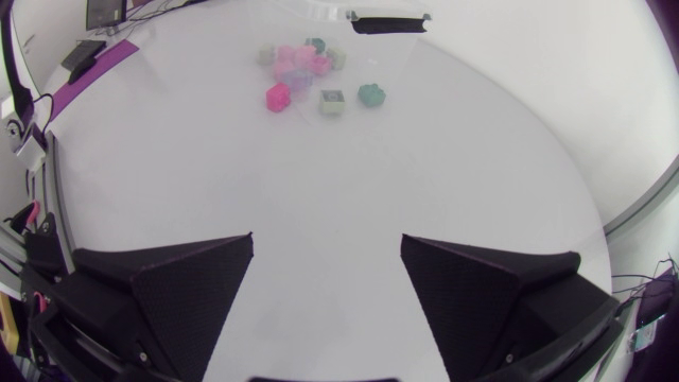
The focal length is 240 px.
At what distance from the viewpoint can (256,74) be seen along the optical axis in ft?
1.272

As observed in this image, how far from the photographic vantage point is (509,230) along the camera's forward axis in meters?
0.268

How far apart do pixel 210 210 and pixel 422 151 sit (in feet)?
0.942

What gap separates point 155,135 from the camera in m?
0.292

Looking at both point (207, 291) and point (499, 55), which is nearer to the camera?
point (207, 291)

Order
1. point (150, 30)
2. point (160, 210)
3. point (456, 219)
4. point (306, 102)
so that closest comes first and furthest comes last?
1. point (160, 210)
2. point (456, 219)
3. point (306, 102)
4. point (150, 30)

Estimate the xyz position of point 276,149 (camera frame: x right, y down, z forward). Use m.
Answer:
(-0.068, -0.038, 0.299)

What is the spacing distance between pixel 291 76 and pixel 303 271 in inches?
11.25

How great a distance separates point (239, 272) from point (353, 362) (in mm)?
168

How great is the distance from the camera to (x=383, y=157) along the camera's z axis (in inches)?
12.24

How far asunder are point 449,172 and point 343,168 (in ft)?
0.500

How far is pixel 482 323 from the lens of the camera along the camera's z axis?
0.152 ft

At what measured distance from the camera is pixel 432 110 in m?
0.384

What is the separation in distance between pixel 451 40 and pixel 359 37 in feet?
1.589

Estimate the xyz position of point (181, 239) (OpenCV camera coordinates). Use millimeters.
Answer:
(-159, 65, 219)

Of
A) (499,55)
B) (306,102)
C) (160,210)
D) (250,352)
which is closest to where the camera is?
(250,352)

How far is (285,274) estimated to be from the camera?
0.217 m

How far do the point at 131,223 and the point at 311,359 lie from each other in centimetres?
25.3

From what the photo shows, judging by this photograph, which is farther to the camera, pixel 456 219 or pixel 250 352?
pixel 456 219

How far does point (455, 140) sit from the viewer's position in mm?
350

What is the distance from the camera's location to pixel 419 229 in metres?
0.259

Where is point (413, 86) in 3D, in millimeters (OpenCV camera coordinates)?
(159, -176, 418)

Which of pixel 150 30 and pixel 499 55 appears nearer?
pixel 499 55
